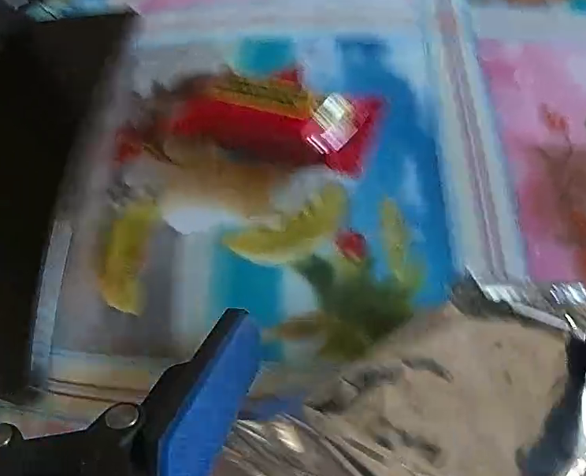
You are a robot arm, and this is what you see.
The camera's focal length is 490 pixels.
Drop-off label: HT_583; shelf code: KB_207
The black slab located at x=8, y=203 or the silver foil packet located at x=426, y=440: which one is nearer the camera?
The silver foil packet.

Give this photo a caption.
A blurry wrist-camera view of a small wrapped item and shiny packaging on a colourful printed surface.

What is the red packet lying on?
The red packet is lying on the colourful printed surface.

Looking at this photo, what's the depth of the surface at x=203, y=405? Give it in mm.
90mm.

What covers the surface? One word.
Tablecloth

Give the depth of the red packet located at x=276, y=124 relative to the camera. Give it in mm.
145mm.

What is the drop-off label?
The drop-off label is HT_583.

